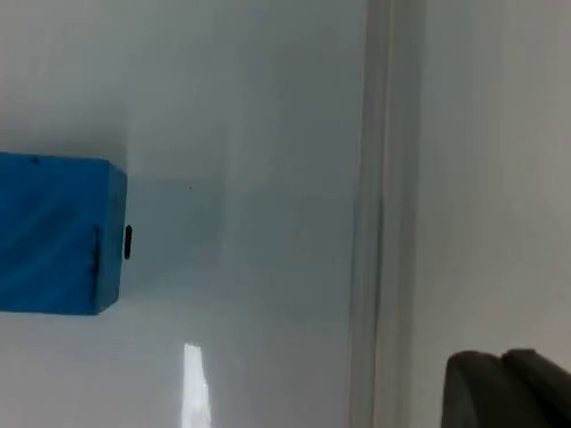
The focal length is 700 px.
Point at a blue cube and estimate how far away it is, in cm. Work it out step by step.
Pixel: (34, 224)
Endpoints: (26, 311), (37, 156)
Apparent size = sqrt((37 - 26)^2 + (311 - 156)^2) = 155 px
Actual size: about 4.9 cm
Distance = focal length * actual size / apparent size = 700 * 4.9 / 155 = 22.1 cm
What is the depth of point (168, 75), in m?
0.276
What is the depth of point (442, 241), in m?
0.275
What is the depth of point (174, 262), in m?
0.270
